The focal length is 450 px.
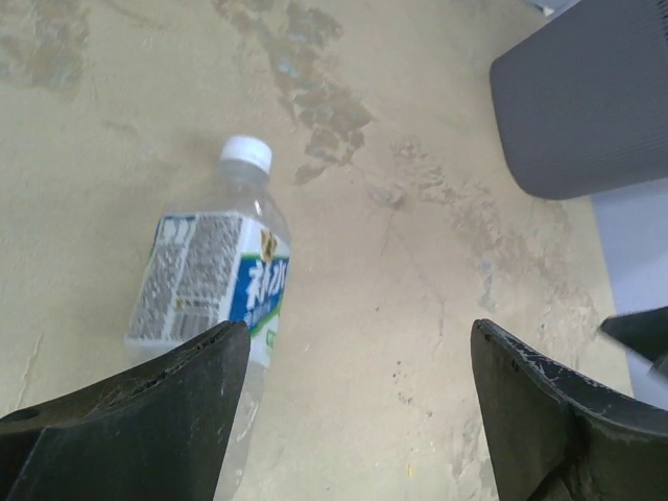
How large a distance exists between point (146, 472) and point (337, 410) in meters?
0.262

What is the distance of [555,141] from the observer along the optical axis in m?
0.500

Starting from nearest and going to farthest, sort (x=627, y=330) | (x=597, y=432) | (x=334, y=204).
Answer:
(x=597, y=432), (x=627, y=330), (x=334, y=204)

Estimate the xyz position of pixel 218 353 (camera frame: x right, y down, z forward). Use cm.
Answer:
(-3.0, 2.7, 12.3)

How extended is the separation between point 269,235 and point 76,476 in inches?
7.33

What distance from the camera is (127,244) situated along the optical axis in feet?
0.894

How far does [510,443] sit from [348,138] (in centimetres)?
32.8

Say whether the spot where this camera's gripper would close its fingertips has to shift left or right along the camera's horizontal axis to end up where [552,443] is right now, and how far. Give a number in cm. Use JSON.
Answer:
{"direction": "right", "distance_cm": 3.1}

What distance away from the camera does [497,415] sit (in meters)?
0.112

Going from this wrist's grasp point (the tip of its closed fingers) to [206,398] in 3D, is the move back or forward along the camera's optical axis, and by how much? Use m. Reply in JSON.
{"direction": "back", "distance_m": 0.034}

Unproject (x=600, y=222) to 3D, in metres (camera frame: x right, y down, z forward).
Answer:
(0.448, -0.047, 0.709)

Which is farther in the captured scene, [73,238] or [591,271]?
[591,271]

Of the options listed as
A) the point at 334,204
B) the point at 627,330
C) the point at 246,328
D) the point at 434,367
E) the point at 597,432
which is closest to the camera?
the point at 597,432

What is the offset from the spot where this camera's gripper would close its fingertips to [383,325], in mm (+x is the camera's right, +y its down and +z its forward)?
(34, 37, 228)

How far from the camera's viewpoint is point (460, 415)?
1.347 feet

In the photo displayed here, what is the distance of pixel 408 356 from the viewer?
1.268ft

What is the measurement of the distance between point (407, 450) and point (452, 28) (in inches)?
18.81

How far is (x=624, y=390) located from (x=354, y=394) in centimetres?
53.4

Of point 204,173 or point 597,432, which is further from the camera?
point 204,173

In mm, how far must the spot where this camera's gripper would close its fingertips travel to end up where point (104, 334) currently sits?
172

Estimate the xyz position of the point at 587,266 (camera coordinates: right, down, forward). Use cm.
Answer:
(38.3, 2.4, 64.2)

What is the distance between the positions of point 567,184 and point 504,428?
0.510 m

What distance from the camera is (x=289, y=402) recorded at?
312 millimetres

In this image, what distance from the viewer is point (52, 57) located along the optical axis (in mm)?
270

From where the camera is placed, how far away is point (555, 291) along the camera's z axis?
567 millimetres

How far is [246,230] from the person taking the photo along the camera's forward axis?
0.775 ft

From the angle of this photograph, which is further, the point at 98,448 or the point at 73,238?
the point at 73,238
